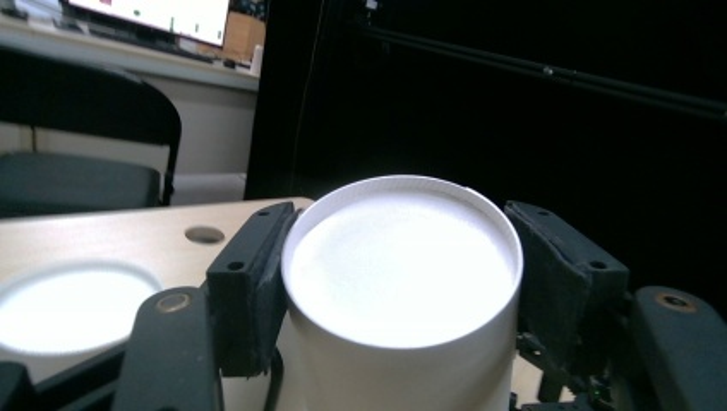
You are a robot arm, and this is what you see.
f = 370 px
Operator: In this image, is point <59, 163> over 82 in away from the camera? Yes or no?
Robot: no
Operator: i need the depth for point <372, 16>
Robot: 54.2 in
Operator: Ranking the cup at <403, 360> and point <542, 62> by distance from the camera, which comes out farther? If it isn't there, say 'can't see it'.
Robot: point <542, 62>
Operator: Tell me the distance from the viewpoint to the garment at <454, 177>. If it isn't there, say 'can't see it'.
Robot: can't see it
